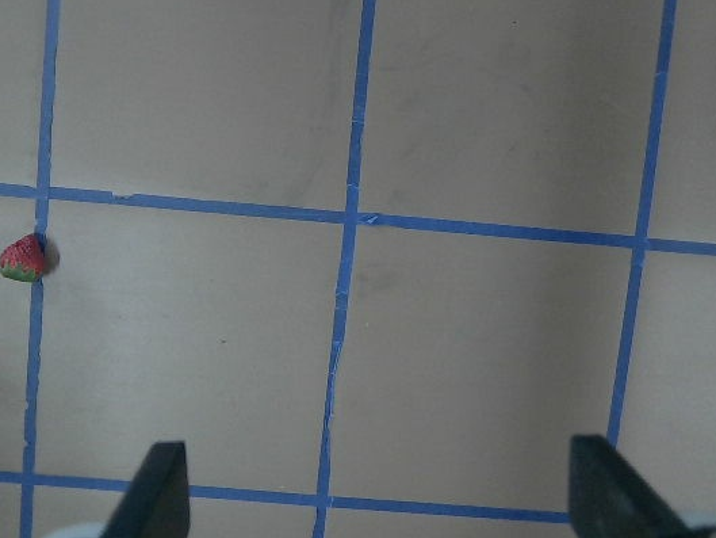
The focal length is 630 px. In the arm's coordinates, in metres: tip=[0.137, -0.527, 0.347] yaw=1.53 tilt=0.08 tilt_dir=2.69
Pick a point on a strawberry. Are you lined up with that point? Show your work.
Strawberry: at (22, 259)
Going straight down, the gripper lands at: (333, 286)
Gap right in the picture ~ -0.232 m
Gap up in the picture ~ 0.031 m
Picture right, in the arm's axes = (cos(yaw), sin(yaw)) = (cos(1.53), sin(1.53)) = (0.041, 0.999)
Picture up, in the arm's axes = (-sin(yaw), cos(yaw)) = (-0.999, 0.041)
Move = gap right * picture right + gap up * picture up = -0.232 * (0.041, 0.999) + 0.031 * (-0.999, 0.041) = (-0.040, -0.230) m
Goal = tip + move = (0.137, -0.527) + (-0.040, -0.230) = (0.097, -0.757) m
Length of the move = sqrt((-0.040)**2 + (-0.230)**2) = 0.233 m
Lined up (within 0.02 m)? 0.233 >= 0.02, so no
